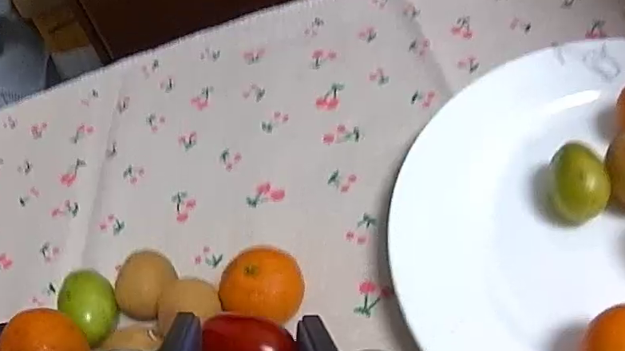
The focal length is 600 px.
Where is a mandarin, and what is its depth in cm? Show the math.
Pixel: (261, 284)
Edges: (222, 273), (304, 292)
Size in pixels = √((304 - 222)² + (292 - 273)²) = 84 px
Physical size ≈ 3.1 cm
Distance from the camera = focal length × physical size / size in pixels = 600 × 3.1 / 84 = 22.1 cm
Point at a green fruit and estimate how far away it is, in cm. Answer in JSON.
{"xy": [86, 299], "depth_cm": 23.9}
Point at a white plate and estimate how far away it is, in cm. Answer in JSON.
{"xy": [477, 258], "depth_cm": 20.6}
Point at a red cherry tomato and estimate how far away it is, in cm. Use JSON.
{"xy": [248, 349], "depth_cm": 14.5}
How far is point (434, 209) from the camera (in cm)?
22.3
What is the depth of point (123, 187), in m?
0.315
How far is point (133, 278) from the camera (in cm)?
23.9
